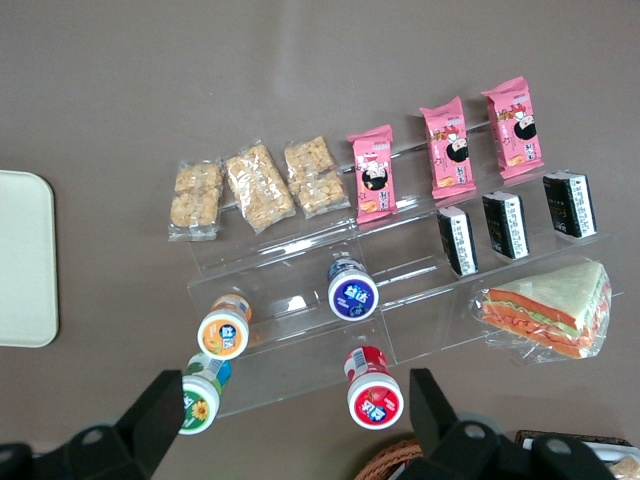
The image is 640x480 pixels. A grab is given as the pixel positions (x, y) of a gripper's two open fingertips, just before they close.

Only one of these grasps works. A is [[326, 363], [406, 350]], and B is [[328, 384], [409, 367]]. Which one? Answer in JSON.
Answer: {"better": "B", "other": "slips"}

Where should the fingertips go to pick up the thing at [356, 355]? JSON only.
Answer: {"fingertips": [[337, 398], [405, 379]]}

